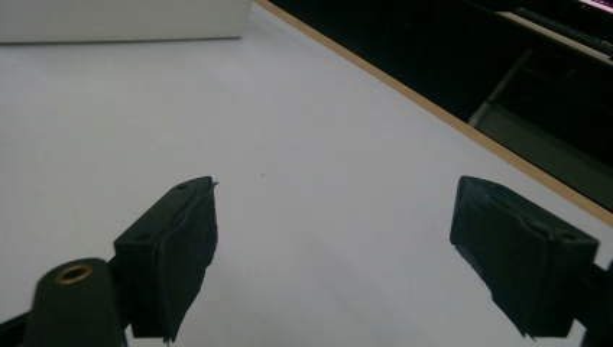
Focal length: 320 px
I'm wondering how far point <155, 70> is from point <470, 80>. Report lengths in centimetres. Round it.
174
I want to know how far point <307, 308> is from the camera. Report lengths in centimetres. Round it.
17
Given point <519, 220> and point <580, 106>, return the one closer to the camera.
point <519, 220>
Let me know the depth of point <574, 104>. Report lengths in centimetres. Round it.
150
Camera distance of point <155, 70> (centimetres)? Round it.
30
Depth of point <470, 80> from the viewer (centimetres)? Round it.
166
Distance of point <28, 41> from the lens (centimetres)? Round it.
27
